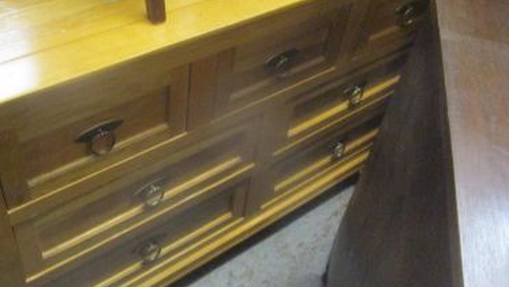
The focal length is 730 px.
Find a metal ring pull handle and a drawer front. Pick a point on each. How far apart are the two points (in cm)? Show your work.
Metal ring pull handle: at (100, 137), depth ≈ 122.1 cm
Drawer front: at (133, 200), depth ≈ 140.8 cm
Difference in the image plane ≈ 13.5 cm
Depth difference = 140.8 - 122.1 = 18.7 cm
Total distance = sqrt(difference in the image plane^2 + depth difference^2) = sqrt(13.5^2 + 18.7^2) = 23.1 cm
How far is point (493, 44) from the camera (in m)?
1.16
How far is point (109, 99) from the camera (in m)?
1.19
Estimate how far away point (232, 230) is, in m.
1.73
